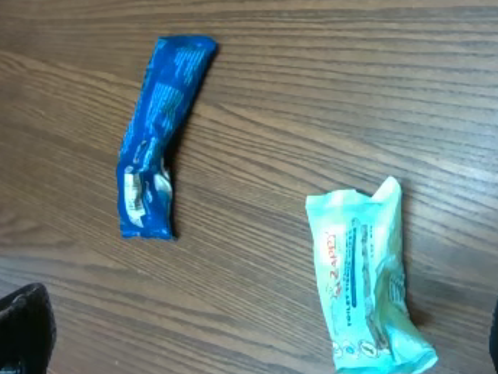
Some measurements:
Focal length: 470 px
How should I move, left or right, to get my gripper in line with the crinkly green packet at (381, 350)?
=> Right
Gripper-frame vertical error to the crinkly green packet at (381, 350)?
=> 0.162 m down
